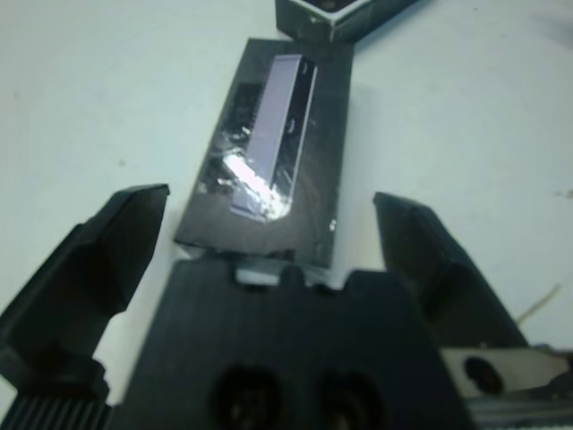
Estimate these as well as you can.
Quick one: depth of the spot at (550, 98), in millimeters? Roughly 136mm
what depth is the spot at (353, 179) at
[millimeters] Roughly 122mm
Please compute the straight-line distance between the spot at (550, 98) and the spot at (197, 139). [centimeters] Roughly 19.2cm
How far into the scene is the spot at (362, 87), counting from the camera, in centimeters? Roughly 14.6cm
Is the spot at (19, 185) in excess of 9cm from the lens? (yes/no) Yes
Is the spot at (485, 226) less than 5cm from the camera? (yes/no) No
